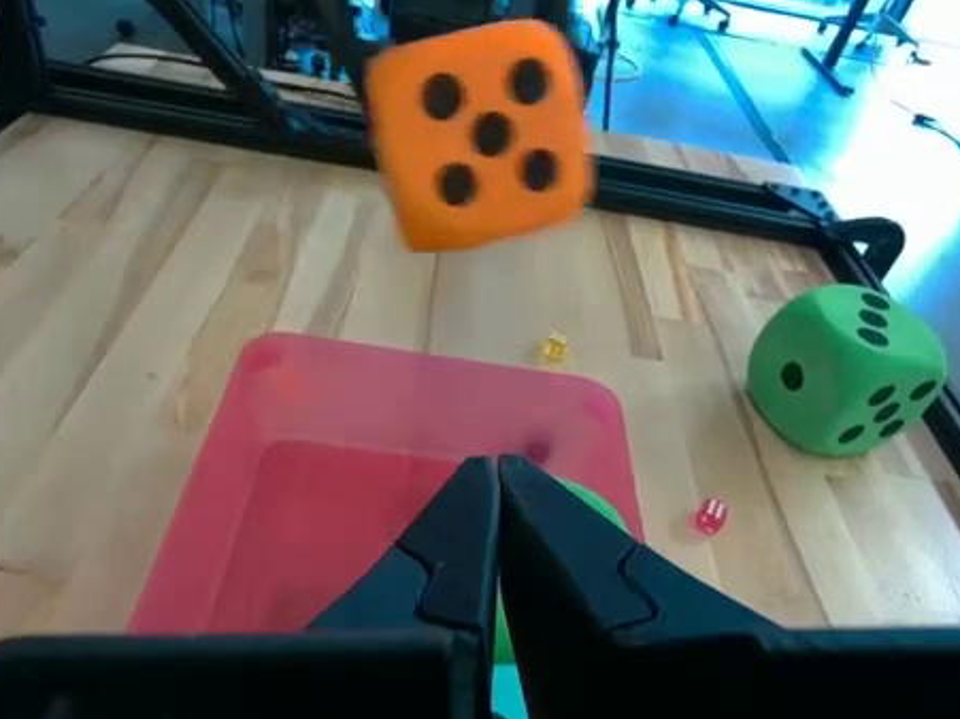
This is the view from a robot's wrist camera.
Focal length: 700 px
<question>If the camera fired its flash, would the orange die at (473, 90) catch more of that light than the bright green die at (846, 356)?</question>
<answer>yes</answer>
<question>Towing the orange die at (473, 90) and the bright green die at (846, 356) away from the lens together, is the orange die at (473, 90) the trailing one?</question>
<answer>yes</answer>
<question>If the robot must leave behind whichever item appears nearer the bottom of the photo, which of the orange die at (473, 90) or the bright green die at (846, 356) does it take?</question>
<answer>the orange die</answer>
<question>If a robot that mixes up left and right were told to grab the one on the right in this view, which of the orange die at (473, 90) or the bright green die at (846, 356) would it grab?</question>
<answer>the orange die</answer>
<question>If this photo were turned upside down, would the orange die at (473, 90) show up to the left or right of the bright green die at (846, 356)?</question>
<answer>right</answer>
